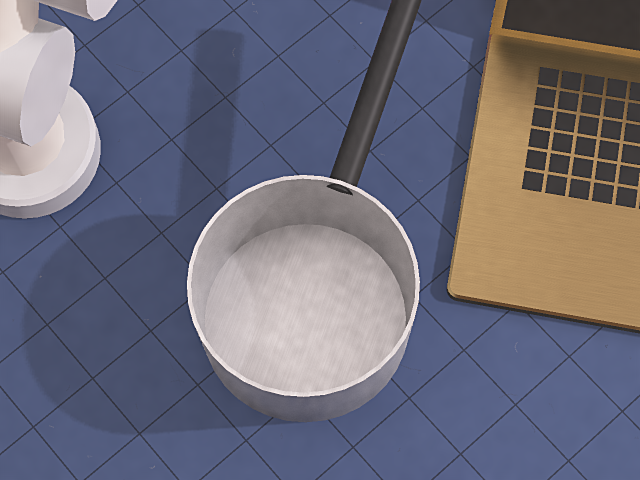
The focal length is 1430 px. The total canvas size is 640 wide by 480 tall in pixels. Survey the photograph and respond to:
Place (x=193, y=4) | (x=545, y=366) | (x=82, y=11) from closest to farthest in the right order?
(x=82, y=11), (x=545, y=366), (x=193, y=4)

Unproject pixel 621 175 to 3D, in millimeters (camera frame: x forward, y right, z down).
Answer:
(1161, 244, -52)

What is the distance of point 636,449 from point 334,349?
0.244 meters

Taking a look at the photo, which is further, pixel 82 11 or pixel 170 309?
pixel 170 309

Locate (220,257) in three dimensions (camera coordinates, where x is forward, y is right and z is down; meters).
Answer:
(1.127, -0.078, 0.014)

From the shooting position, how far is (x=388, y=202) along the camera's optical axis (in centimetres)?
116.8

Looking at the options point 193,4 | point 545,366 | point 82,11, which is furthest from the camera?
point 193,4

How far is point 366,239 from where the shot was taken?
1.143 m

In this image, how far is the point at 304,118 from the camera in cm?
119.4

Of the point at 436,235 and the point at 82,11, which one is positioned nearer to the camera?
the point at 82,11

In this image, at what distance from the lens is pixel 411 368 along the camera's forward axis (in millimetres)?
1121

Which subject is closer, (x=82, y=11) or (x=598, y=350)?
(x=82, y=11)

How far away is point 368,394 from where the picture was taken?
3.561 ft

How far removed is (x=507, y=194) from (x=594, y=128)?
94mm

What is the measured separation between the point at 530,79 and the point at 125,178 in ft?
1.133

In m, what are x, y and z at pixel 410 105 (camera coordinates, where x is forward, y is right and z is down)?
(1.197, 0.076, -0.112)

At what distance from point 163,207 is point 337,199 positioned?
0.157 meters

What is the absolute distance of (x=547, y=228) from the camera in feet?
3.762

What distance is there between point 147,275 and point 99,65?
193 mm

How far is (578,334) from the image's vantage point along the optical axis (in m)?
1.129

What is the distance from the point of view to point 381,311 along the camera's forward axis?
113.2 cm

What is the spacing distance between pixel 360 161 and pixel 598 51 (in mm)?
256

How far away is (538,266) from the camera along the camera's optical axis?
44.72 inches
